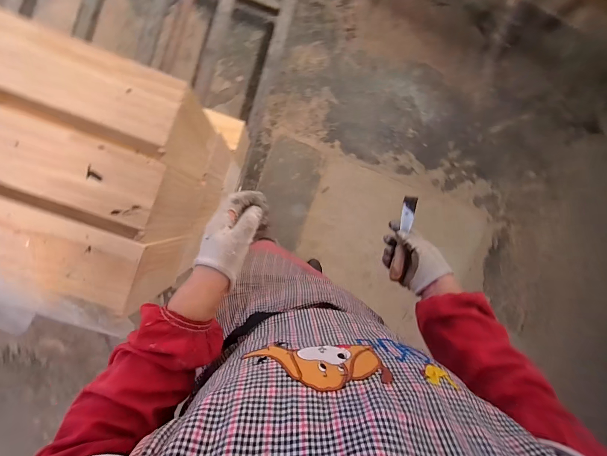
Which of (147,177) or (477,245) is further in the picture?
(477,245)

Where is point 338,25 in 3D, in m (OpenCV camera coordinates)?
(0.171, -1.004, 1.448)

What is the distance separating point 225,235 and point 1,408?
5.749 ft

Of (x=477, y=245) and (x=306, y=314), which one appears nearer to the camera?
(x=306, y=314)

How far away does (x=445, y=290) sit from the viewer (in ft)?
1.553

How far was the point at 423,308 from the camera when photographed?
468 millimetres

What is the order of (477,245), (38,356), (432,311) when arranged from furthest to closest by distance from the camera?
(477,245), (38,356), (432,311)

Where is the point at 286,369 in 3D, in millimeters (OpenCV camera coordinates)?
(-15, 120, 250)

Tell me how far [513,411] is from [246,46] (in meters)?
1.581

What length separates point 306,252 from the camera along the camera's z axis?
1.439 m

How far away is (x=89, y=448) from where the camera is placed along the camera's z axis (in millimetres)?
253

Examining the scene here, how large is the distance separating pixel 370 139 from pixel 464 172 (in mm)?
588

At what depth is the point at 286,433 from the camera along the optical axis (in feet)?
0.665

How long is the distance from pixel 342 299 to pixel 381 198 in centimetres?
103.8

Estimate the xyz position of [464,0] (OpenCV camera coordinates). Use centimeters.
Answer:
(90.0, -127.8, 165.5)

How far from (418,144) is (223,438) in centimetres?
171.2

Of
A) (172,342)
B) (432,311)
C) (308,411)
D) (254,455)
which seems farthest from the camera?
(432,311)

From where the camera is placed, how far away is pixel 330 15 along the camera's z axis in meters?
1.447

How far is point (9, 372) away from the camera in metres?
1.277

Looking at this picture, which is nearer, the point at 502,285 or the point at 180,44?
the point at 180,44

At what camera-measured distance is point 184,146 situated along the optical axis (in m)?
0.476

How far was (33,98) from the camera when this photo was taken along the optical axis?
0.383m

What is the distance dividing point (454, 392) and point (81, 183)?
0.498m
